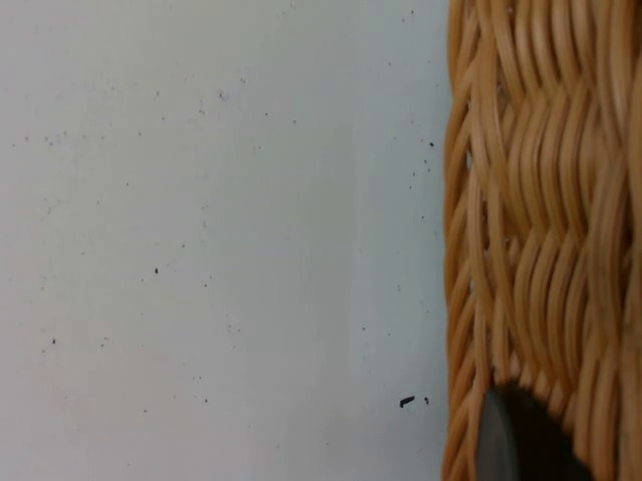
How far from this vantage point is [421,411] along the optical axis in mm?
268

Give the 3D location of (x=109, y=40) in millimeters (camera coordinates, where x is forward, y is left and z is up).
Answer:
(186, 65, 64)

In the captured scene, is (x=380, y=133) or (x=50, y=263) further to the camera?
(x=380, y=133)

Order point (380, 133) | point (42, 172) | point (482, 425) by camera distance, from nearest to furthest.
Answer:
1. point (482, 425)
2. point (42, 172)
3. point (380, 133)

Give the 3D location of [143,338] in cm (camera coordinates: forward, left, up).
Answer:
(19.9, 5.8, -2.8)

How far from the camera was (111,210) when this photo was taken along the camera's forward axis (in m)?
0.190

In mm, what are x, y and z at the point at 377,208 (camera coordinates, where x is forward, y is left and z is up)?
(247, -21, 17)

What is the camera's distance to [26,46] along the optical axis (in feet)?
0.571

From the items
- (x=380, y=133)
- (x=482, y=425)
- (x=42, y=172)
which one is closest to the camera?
(x=482, y=425)

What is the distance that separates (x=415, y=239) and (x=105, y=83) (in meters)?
0.135

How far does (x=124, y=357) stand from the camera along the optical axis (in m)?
0.196

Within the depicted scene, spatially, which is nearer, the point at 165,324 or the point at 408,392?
the point at 165,324

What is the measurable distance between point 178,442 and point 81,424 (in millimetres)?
33

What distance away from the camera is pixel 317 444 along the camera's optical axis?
23.9 centimetres

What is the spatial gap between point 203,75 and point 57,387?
0.353ft

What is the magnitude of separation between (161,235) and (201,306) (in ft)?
0.091

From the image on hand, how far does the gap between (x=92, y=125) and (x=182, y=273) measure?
0.175 feet

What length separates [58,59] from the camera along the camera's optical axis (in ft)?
0.587

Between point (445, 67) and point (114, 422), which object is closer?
point (114, 422)

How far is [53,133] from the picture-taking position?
18.0 centimetres

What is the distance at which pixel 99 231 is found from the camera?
189mm

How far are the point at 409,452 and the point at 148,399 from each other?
0.120 meters

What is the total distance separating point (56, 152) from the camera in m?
0.180
